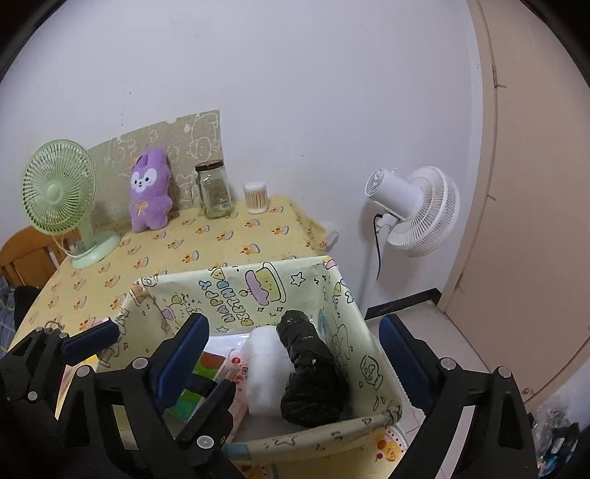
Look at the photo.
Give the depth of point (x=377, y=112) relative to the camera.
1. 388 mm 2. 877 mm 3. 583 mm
3
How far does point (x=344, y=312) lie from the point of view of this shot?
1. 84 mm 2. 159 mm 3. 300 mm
2
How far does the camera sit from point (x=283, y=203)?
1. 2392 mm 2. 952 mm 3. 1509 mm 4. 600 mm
4
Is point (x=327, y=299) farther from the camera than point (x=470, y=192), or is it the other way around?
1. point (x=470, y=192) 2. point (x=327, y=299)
1
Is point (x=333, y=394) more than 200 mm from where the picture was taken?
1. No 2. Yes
1
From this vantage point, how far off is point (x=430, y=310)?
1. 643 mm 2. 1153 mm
2
